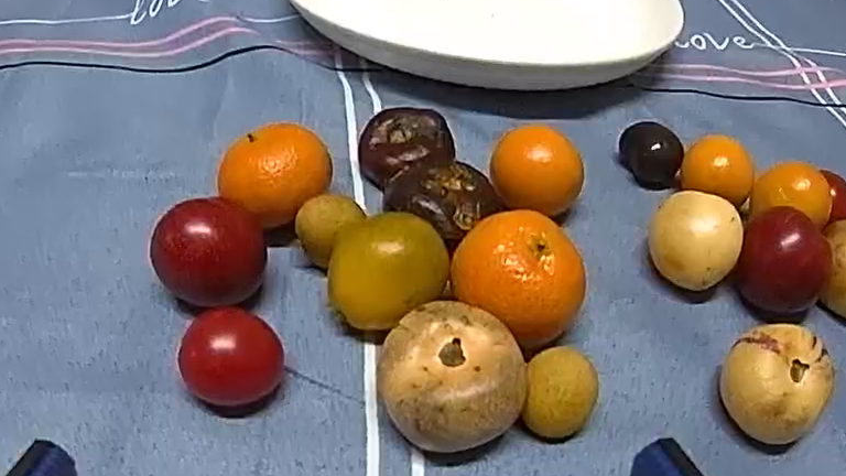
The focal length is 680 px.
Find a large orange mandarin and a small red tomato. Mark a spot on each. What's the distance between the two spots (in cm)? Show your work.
Large orange mandarin: at (518, 277), depth ≈ 20.8 cm
Small red tomato: at (231, 357), depth ≈ 19.7 cm
Difference across the image ≈ 9.1 cm
Depth difference = 20.8 - 19.7 = 1.1 cm
Distance = √(difference across the image² + depth difference²) = √(9.1² + 1.1²) = 9.2 cm
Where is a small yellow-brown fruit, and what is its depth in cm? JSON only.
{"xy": [559, 392], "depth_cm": 19.1}
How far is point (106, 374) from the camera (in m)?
0.216
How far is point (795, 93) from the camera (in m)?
0.361
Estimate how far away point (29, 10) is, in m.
0.428
